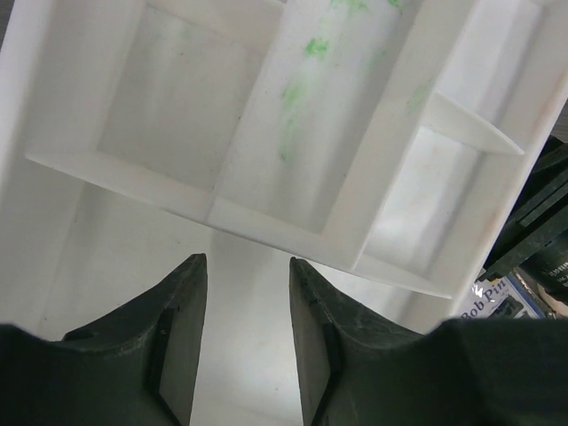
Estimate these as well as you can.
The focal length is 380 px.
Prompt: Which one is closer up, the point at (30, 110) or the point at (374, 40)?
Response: The point at (30, 110)

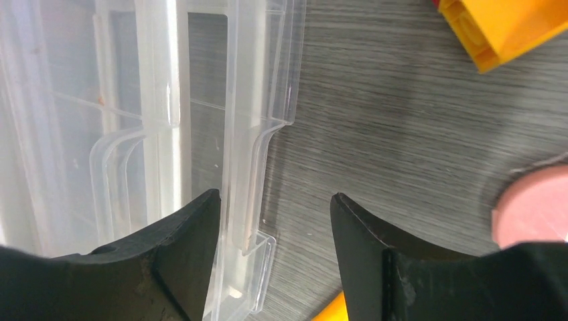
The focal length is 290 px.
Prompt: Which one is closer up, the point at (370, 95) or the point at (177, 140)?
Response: The point at (370, 95)

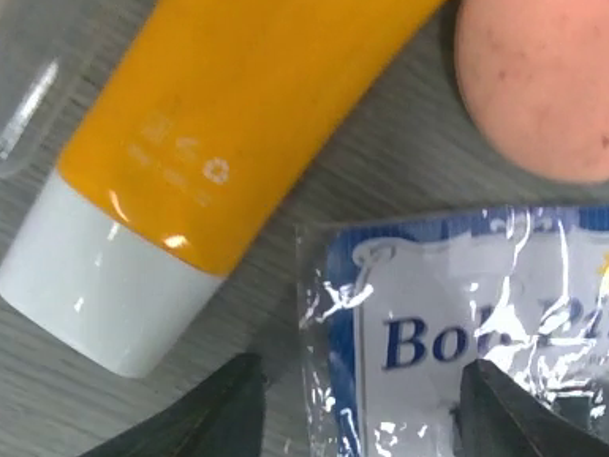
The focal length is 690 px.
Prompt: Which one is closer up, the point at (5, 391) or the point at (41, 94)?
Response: The point at (41, 94)

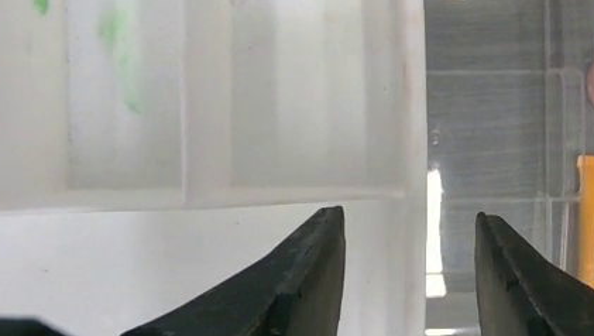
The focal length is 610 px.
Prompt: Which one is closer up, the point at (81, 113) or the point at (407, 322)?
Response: The point at (407, 322)

